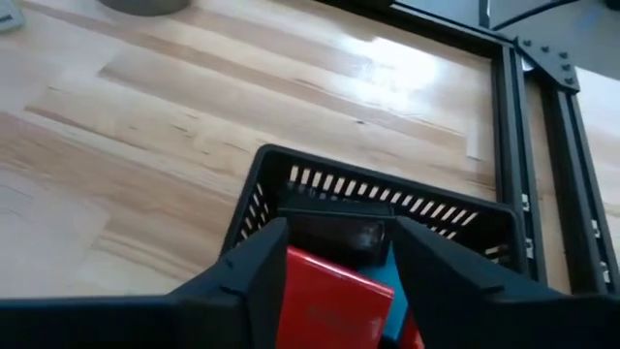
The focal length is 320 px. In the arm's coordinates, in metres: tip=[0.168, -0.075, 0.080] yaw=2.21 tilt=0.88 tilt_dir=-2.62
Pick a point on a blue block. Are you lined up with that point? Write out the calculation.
Blue block: at (384, 274)
Where the gripper would land if lowered vertically: (326, 258)
Error right in the image ≈ 0.035 m
Error up in the image ≈ -0.003 m
Image right, in the arm's axes = (cos(yaw), sin(yaw)) = (cos(2.21), sin(2.21)) = (-0.597, 0.803)
Image up, in the arm's axes = (-sin(yaw), cos(yaw)) = (-0.803, -0.597)
Move = error right × image right + error up × image up = 0.035 × (-0.597, 0.803) + (-0.003) × (-0.803, -0.597) = (-0.018, 0.030) m
Target = tip + move = (0.168, -0.075) + (-0.018, 0.030) = (0.150, -0.045) m
Length of the move = √((-0.018)² + 0.030²) = 0.035 m
Lined up (within 0.02 m)? 0.035 ≥ 0.02, so no
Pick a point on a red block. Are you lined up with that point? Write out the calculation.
Red block: at (336, 303)
Where the gripper would land if lowered vertically: (326, 258)
Error right in the image ≈ 0.005 m
Error up in the image ≈ -0.020 m
Image right, in the arm's axes = (cos(yaw), sin(yaw)) = (cos(2.21), sin(2.21)) = (-0.597, 0.803)
Image up, in the arm's axes = (-sin(yaw), cos(yaw)) = (-0.803, -0.597)
Move = error right × image right + error up × image up = 0.005 × (-0.597, 0.803) + (-0.020) × (-0.803, -0.597) = (0.013, 0.016) m
Target = tip + move = (0.168, -0.075) + (0.013, 0.016) = (0.181, -0.059) m
Length of the move = √(0.013² + 0.016²) = 0.021 m
Lined up (within 0.02 m)? 0.021 ≥ 0.02, so no
